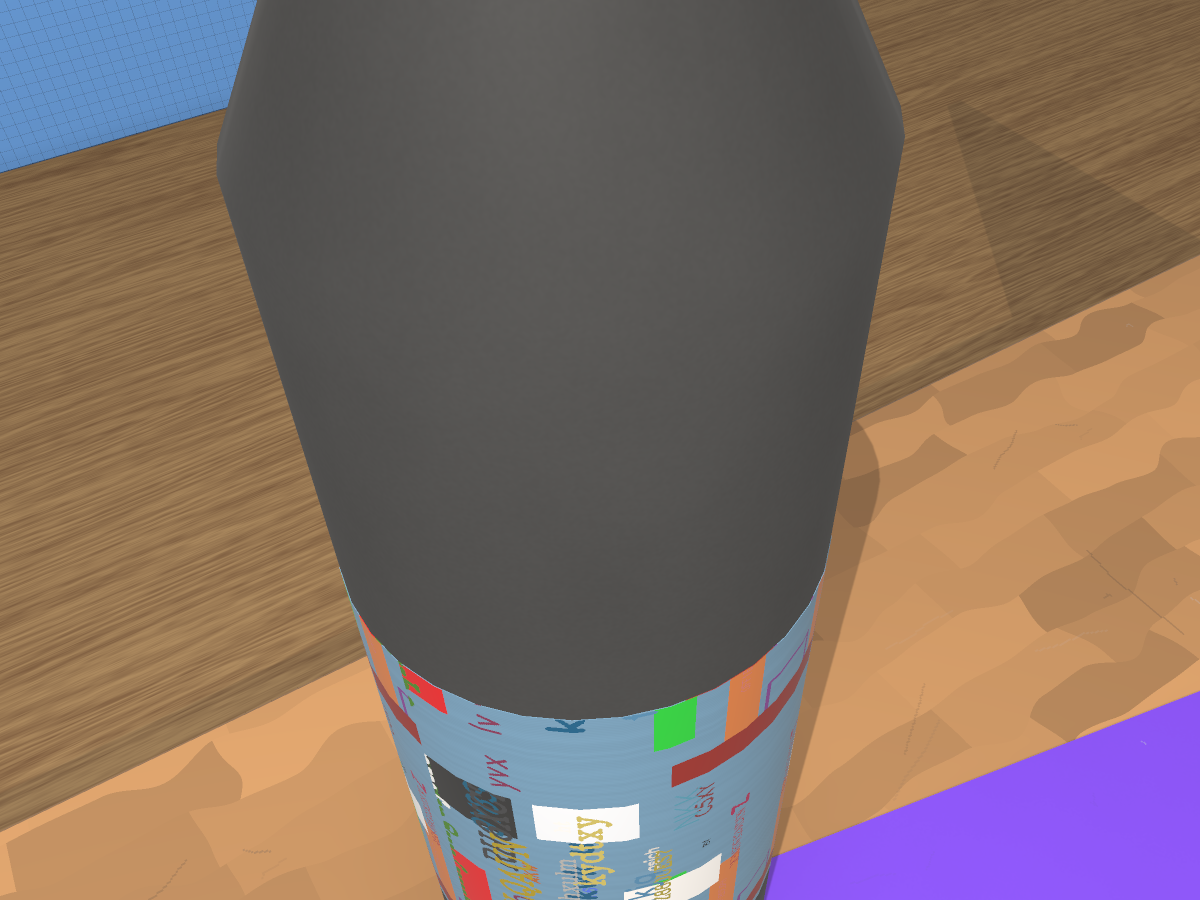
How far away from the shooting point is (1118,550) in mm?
387

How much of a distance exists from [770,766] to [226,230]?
176.8cm

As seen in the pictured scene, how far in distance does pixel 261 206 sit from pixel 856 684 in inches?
10.86

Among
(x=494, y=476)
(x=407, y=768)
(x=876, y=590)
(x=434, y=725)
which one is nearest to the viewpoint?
(x=494, y=476)

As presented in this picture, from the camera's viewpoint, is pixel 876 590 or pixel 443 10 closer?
pixel 443 10

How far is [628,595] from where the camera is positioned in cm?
14.9

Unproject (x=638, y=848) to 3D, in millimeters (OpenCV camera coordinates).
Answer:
(7, 73, 204)

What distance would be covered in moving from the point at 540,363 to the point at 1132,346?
41.2 centimetres

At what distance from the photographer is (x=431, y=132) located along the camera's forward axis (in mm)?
111

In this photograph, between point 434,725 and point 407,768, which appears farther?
point 407,768

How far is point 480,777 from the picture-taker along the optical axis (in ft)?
0.627

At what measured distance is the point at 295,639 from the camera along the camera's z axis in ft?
4.082

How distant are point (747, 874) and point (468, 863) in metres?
0.062

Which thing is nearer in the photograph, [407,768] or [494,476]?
[494,476]

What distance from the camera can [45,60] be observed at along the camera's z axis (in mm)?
1875

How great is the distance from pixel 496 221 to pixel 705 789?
0.122 m

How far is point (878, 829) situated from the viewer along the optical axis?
318mm

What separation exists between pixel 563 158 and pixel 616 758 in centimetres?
10.5

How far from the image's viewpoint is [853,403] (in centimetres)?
15.9

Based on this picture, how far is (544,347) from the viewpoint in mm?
117

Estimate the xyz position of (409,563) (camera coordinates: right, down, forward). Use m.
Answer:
(-0.026, 0.016, 0.153)

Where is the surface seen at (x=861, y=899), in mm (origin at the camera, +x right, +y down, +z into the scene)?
(71, 123, 304)

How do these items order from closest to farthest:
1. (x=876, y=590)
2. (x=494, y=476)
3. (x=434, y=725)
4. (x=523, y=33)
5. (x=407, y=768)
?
(x=523, y=33) → (x=494, y=476) → (x=434, y=725) → (x=407, y=768) → (x=876, y=590)
